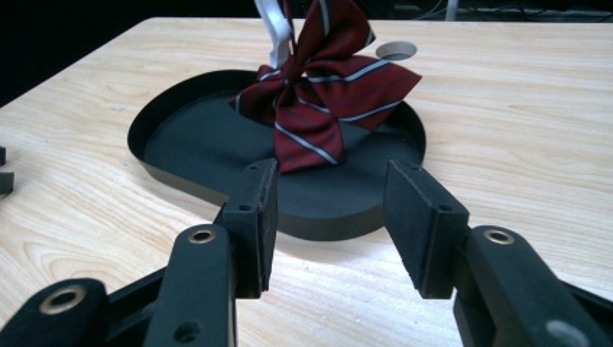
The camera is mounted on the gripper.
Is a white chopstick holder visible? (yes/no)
No.
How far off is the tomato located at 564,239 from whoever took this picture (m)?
No tomato in view.
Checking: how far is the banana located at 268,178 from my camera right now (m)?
Not in this picture.
Tell me how far into the scene the spot at 291,220 sits, measured from the camera. Report lengths in m.
0.215
